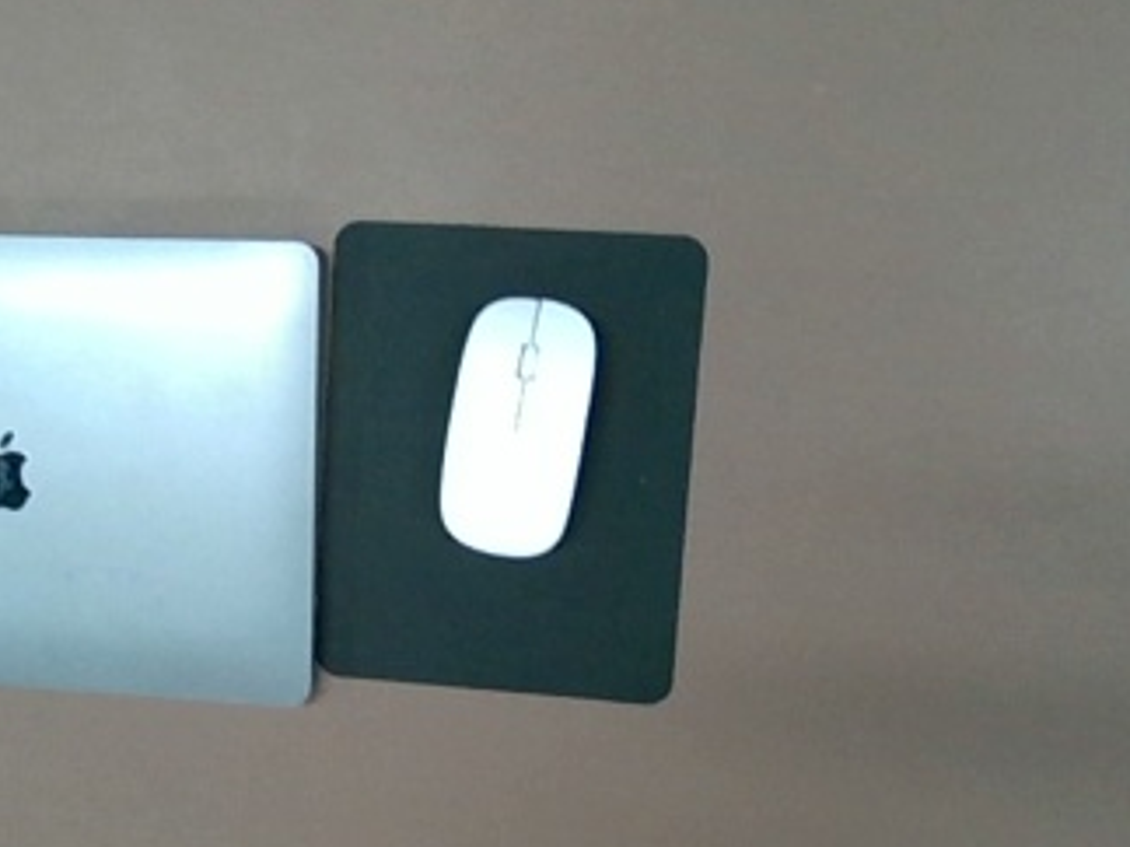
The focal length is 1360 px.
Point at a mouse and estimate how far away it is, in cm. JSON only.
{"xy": [530, 351], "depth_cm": 58.7}
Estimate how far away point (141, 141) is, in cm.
61.2
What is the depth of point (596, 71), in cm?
58.2
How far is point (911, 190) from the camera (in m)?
0.57
